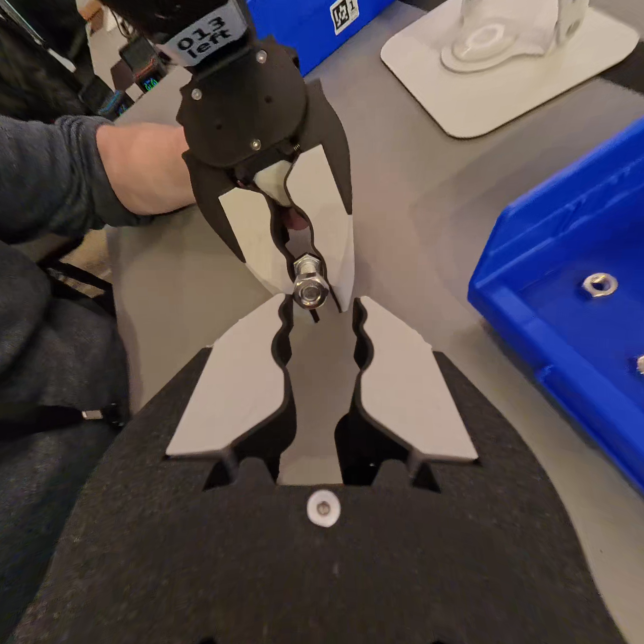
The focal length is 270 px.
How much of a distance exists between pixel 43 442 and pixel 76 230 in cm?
27.8

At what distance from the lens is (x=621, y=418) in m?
0.127

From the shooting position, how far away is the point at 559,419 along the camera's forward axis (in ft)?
0.572

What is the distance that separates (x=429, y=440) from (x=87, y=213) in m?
0.454

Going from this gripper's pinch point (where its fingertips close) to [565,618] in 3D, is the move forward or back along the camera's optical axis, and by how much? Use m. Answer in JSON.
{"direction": "back", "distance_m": 0.104}

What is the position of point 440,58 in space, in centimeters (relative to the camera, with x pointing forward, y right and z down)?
(31.3, 13.7, -30.5)

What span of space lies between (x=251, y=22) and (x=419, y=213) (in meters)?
0.186

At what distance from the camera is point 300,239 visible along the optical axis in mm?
304

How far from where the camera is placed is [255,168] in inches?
6.39

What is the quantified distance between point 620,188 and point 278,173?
196mm

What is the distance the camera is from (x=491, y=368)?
19.7 centimetres

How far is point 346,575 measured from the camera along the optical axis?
4.1cm

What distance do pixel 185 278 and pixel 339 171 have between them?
27.4 cm

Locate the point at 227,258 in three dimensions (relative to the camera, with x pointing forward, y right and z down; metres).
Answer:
(0.332, -0.116, -0.078)

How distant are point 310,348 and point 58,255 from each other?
17.77 inches

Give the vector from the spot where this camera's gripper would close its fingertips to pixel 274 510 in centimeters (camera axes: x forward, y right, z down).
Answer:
(-9.4, -0.9, 4.5)

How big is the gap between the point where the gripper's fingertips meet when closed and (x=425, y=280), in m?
0.132

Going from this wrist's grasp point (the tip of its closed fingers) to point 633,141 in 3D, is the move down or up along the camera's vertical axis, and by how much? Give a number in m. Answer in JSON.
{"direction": "up", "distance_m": 0.072}

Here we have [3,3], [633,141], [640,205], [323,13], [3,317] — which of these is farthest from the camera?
[3,3]

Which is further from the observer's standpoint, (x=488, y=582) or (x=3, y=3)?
(x=3, y=3)

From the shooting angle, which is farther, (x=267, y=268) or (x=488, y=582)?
(x=267, y=268)

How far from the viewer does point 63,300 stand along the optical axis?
324mm

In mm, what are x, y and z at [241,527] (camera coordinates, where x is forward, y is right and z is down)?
(46, -14, 35)

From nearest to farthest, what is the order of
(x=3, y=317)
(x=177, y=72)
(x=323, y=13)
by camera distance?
(x=3, y=317)
(x=323, y=13)
(x=177, y=72)

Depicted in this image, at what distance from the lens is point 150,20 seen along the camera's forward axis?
0.332 ft

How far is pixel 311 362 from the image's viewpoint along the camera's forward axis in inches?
9.81

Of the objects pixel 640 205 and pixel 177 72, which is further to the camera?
pixel 177 72
